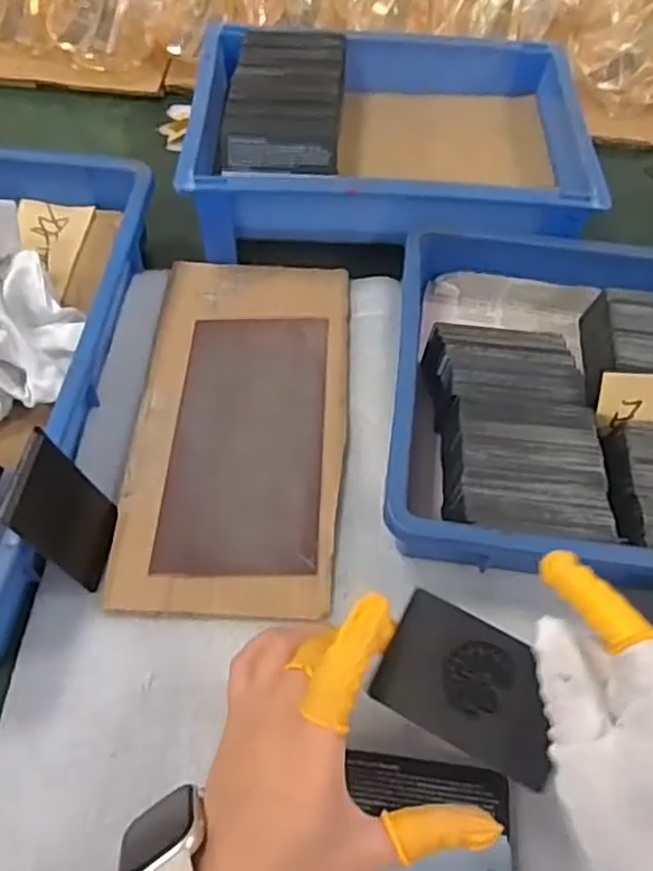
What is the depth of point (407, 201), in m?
0.528
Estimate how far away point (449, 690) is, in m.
0.302
